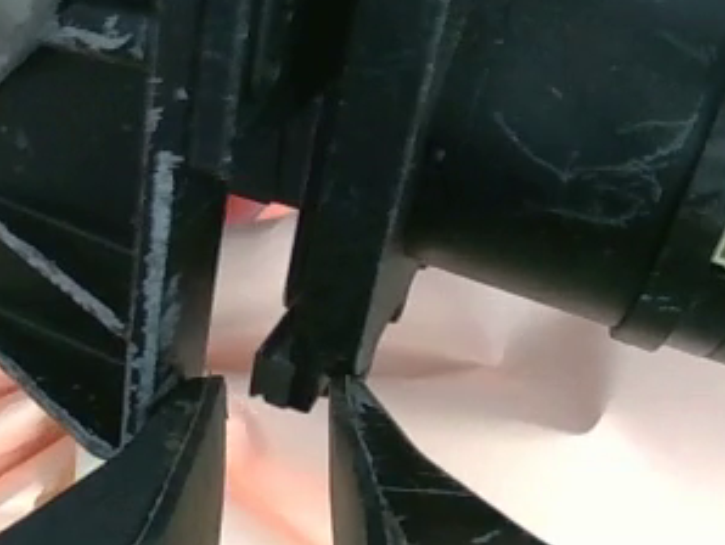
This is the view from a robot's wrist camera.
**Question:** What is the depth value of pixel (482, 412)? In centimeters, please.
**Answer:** 21.4 cm.

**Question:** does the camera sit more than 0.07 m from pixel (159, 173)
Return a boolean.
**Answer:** True

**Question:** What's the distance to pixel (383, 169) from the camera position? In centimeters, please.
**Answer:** 12.0 cm.

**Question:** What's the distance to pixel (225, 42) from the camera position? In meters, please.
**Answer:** 0.102 m.

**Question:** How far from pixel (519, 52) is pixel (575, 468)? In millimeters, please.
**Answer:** 116 mm.

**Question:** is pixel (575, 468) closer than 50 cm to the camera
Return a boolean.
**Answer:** True

